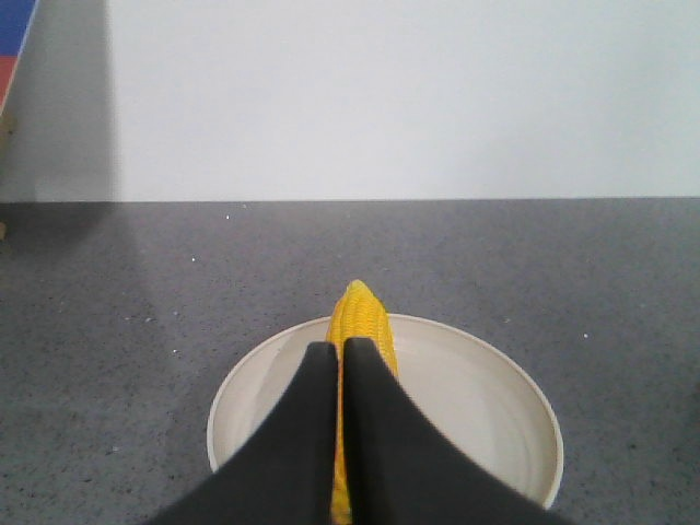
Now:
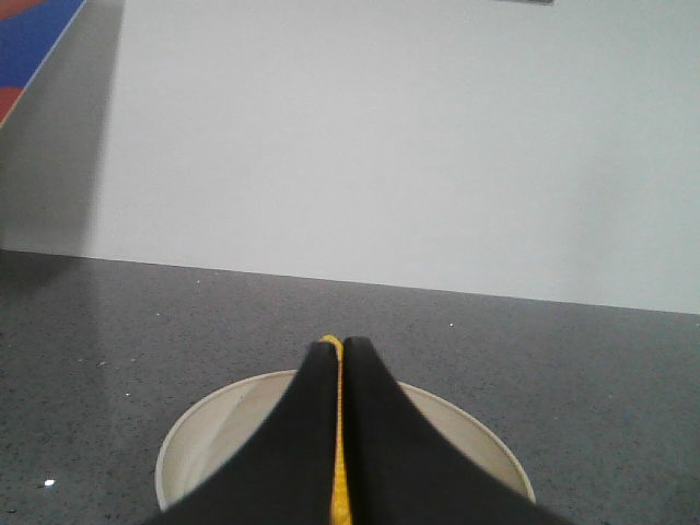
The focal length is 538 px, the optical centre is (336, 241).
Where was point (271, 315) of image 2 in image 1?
[301, 249]
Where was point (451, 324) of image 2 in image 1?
[480, 238]
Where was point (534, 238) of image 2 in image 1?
[567, 136]
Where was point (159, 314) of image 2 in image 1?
[193, 259]
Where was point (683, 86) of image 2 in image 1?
out of view
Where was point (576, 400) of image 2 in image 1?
[608, 313]
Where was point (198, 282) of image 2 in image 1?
[227, 219]
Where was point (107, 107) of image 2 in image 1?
[107, 47]
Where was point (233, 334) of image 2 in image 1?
[266, 274]
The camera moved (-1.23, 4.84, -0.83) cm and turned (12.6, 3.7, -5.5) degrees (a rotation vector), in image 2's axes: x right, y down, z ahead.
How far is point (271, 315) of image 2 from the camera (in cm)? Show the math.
Match in image 1: (301, 249)
Lens distortion: small
Without the rotation = (301, 249) rotated by (-12.6, -3.7, 5.5) degrees = (258, 365)
Shift in y = 365 − 315 = 50 px
Pixels from centre = 365 − 241 = 124 px
Depth = (focal length × move down − pixels from centre × move ahead) ÷ shift = (538 × 4.84 − 124 × (-0.83)) ÷ 50 = (2603.92 − (-102.92)) ÷ 50 = 2706.84 ÷ 50 = 54.1 cm
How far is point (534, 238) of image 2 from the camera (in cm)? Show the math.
Match in image 1: (567, 136)
Lens distortion: small
Without the rotation = (567, 136) rotated by (-12.6, -3.7, 5.5) degrees = (527, 277)
Shift in y = 277 − 238 = 39 px
Pixels from centre = 277 − 241 = 36 px
Depth = (focal length × move down − pixels from centre × move ahead) ÷ shift = (538 × 4.84 − 36 × (-0.83)) ÷ 39 = (2603.92 − (-29.88)) ÷ 39 = 2633.8 ÷ 39 = 67.5 cm
